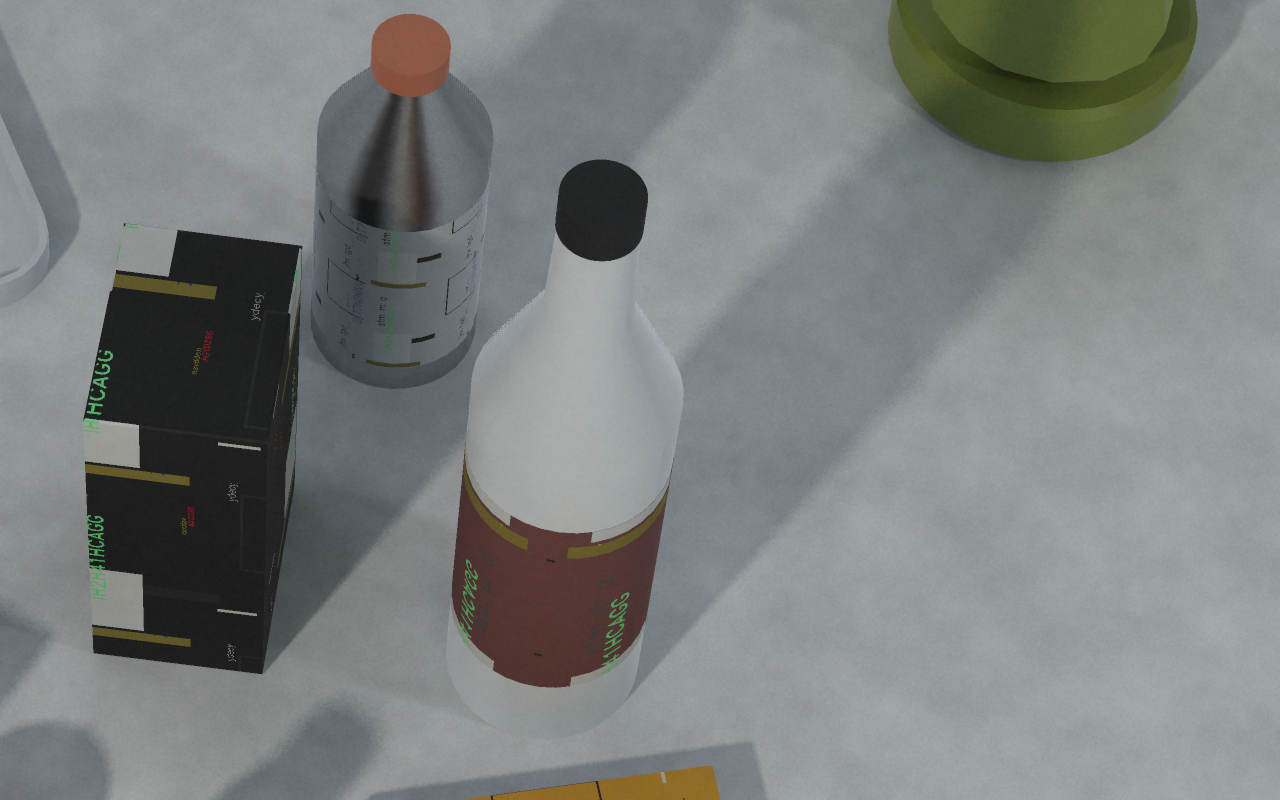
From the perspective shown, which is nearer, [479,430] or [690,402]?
[479,430]

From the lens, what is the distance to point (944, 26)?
1.758m

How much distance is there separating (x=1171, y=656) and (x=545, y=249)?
0.315 m

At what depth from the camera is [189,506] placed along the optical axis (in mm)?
1491

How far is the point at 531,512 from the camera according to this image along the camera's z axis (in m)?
1.452

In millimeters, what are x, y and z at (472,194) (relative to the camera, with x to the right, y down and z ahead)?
(-65, -80, 1581)

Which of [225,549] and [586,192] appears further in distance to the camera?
[225,549]

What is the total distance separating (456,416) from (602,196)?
323mm

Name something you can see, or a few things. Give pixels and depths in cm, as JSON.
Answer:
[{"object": "bottle", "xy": [400, 212], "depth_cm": 156.9}]

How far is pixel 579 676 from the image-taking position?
154.6 cm

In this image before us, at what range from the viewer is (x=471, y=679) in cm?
157.0

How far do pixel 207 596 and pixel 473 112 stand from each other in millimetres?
213

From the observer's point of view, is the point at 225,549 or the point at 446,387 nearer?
the point at 225,549

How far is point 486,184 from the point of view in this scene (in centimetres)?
159.4

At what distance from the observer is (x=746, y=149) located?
1.755 metres

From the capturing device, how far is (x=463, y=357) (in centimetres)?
167.9

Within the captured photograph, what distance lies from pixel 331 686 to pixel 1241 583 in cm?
37.2

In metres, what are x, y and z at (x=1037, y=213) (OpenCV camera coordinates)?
(0.171, -0.080, 1.749)
